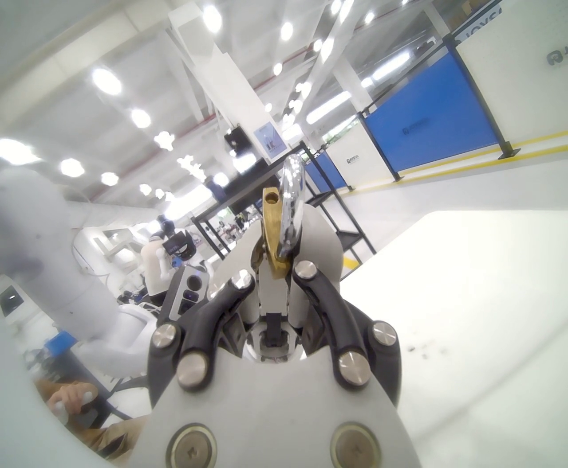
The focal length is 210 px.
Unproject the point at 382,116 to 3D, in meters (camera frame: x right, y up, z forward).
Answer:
(1.293, 1.363, 2.641)

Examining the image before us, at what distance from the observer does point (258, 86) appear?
5.028 meters

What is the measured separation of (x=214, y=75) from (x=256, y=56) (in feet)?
5.444

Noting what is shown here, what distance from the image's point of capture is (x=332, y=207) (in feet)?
13.109

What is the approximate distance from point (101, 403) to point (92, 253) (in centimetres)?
539.0

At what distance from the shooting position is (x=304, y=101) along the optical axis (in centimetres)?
591.3

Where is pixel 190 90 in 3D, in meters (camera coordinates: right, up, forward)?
(-1.734, 2.592, 4.015)

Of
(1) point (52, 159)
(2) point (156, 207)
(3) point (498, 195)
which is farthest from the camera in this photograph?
(2) point (156, 207)

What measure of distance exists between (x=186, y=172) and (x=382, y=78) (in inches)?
236.12

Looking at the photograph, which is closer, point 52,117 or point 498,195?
point 498,195

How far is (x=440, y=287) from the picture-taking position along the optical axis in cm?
40.0

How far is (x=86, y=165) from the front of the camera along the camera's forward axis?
4019 millimetres

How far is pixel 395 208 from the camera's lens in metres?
2.424

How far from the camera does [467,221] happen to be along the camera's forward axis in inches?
19.98

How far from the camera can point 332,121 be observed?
6.202 metres

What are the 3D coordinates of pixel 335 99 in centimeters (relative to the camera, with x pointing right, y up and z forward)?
(157.2, 357.8, 598.1)

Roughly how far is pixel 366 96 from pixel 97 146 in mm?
6268

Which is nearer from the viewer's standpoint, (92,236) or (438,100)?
(438,100)

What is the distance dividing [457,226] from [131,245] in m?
6.774

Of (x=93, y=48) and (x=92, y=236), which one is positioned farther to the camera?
(x=92, y=236)

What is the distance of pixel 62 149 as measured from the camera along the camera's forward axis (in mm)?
3369

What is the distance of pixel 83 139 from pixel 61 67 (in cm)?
154.3

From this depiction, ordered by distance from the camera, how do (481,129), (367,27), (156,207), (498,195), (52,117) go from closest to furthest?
(498,195) → (481,129) → (52,117) → (367,27) → (156,207)
